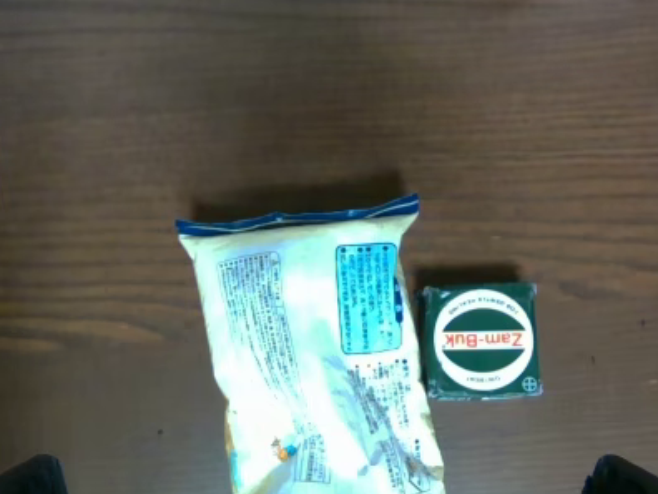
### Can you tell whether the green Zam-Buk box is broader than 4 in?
no

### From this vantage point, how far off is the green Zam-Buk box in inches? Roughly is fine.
12

